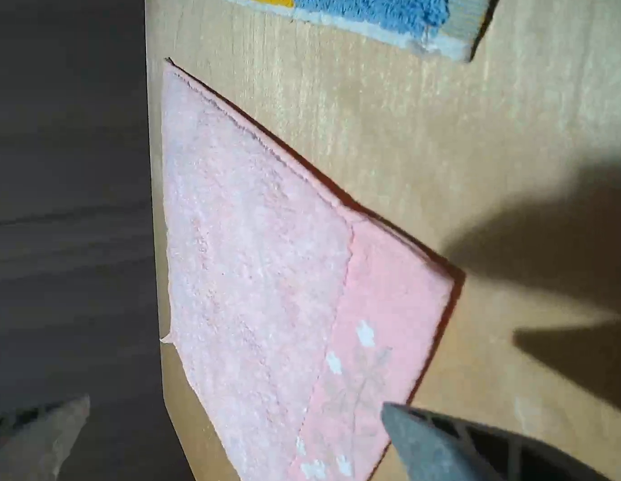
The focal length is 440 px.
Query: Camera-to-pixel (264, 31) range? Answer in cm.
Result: 24
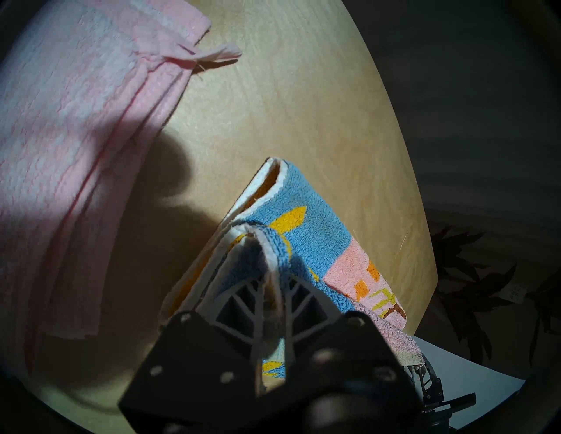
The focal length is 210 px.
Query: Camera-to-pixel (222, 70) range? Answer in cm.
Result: 12
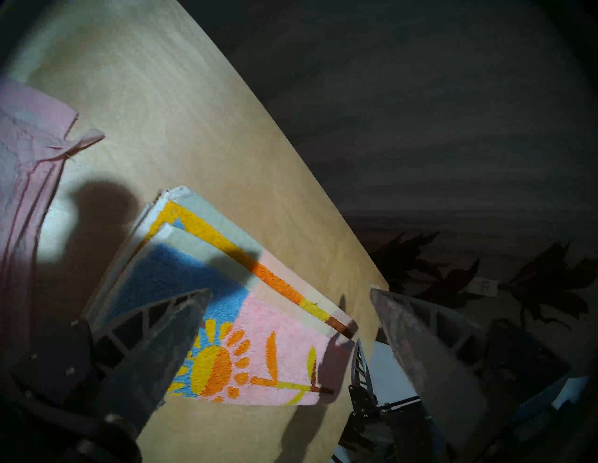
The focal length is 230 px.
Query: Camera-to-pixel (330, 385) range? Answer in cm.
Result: 34
